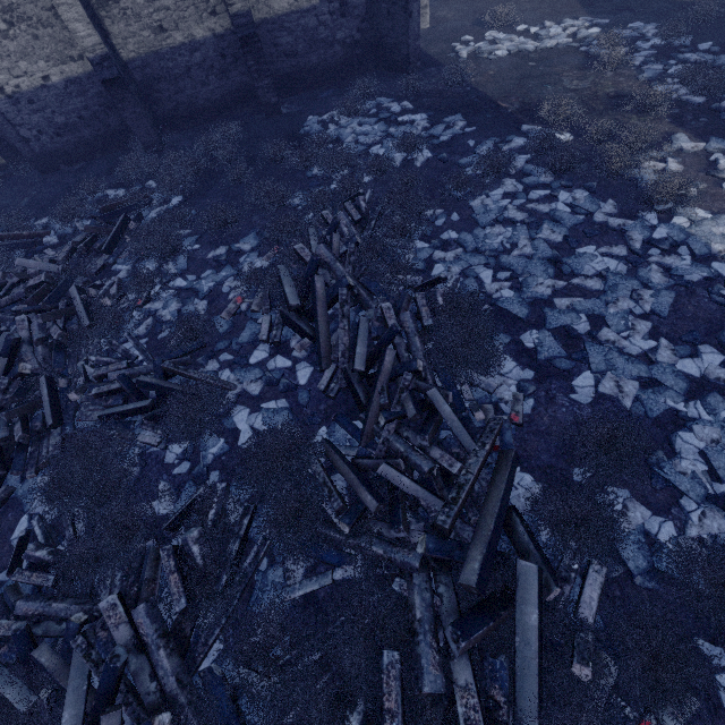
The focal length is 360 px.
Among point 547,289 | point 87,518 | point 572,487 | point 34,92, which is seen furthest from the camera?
point 34,92

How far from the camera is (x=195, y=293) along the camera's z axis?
8352 mm

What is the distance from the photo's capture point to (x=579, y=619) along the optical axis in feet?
13.4

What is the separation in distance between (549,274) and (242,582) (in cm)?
720

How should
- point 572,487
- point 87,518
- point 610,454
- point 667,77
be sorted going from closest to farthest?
point 572,487, point 610,454, point 87,518, point 667,77

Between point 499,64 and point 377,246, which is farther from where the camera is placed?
point 499,64

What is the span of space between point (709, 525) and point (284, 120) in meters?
14.7

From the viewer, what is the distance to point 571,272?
693 centimetres

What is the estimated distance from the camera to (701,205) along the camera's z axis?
7.31 meters

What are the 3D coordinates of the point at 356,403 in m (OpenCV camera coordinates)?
(-0.10, 0.70, 6.10)

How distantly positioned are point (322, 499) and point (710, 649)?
4.57 metres

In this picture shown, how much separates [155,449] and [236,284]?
383cm

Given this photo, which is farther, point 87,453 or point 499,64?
point 499,64

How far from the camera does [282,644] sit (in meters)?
4.31

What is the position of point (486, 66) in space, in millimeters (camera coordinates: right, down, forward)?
(4165, -9947, 12172)

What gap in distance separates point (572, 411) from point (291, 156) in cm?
973

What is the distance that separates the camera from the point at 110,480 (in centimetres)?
568

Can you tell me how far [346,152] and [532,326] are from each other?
23.9ft

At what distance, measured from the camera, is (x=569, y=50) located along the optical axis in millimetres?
11828

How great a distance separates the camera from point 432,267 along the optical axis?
7586 millimetres

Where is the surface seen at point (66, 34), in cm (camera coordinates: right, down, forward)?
(-872, -965, 1067)

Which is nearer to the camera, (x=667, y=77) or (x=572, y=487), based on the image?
(x=572, y=487)

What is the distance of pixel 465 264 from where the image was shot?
24.2 feet
